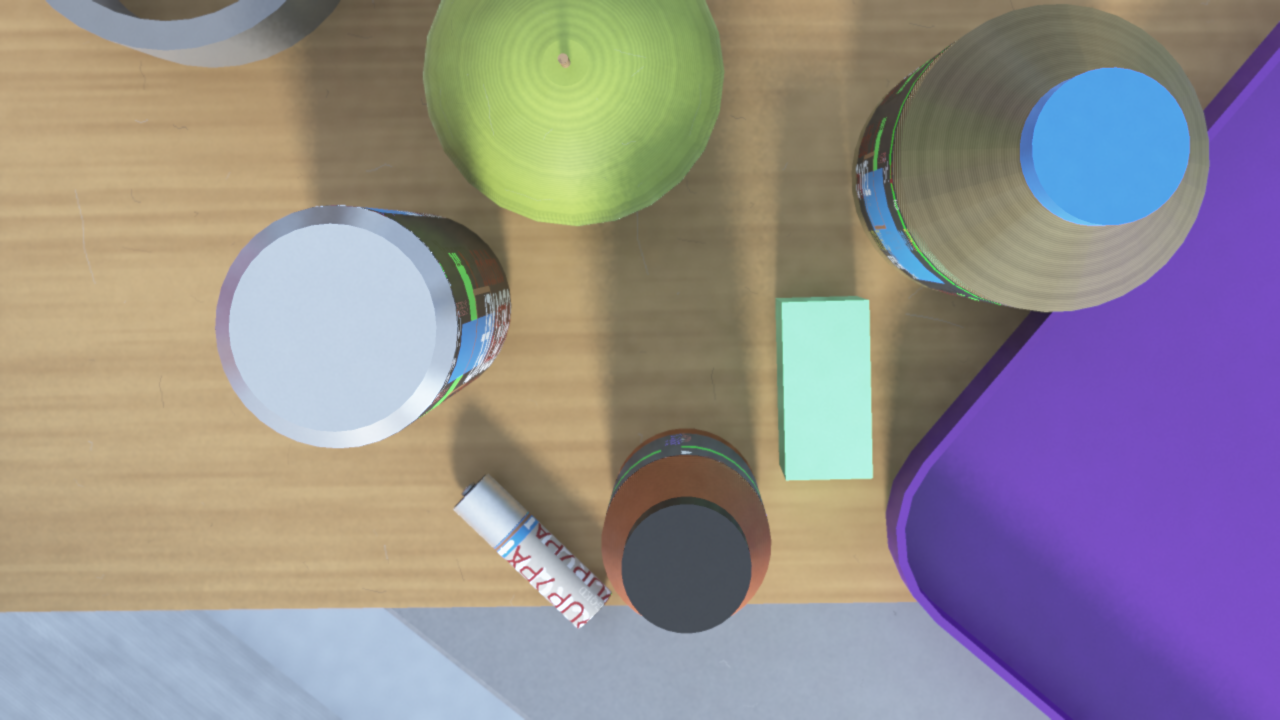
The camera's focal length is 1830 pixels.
Depth to the block near x=824, y=387, please.
493 millimetres or so.
Depth to the can near x=358, y=321, please.
396 millimetres or so.
Depth to the point at x=1051, y=520, please.
526 millimetres or so.
Depth to the battery near x=532, y=550, please.
519 millimetres or so.
Depth to the bottle near x=686, y=531, please.
421 millimetres or so.
